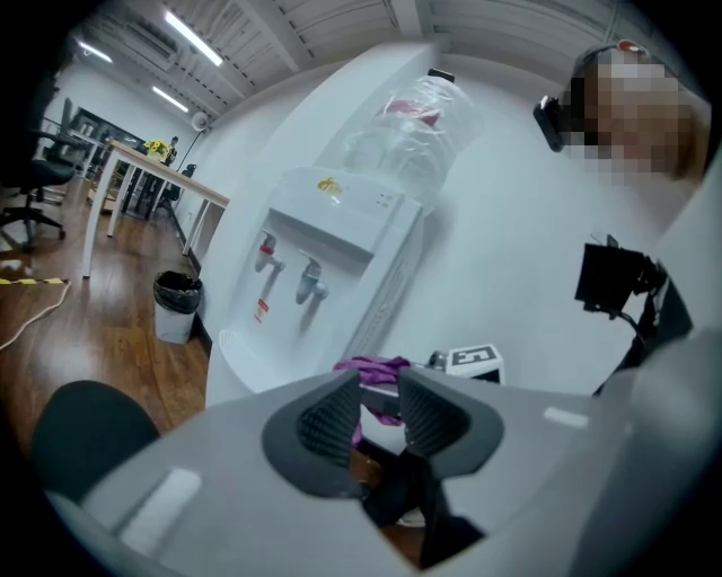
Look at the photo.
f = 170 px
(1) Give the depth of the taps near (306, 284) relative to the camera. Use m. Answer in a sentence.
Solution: Measured from the camera, the taps near (306, 284) is 0.221 metres away.
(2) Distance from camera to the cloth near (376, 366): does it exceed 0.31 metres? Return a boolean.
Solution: false
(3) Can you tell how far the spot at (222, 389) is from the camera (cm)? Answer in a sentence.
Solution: The spot at (222, 389) appears at a camera distance of 28.8 centimetres.
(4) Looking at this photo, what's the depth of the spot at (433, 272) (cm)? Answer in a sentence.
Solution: The spot at (433, 272) sits 57.4 centimetres from the camera.
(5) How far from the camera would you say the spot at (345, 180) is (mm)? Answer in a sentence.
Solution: The spot at (345, 180) appears at a camera distance of 238 millimetres.
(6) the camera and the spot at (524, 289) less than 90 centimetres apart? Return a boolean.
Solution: true
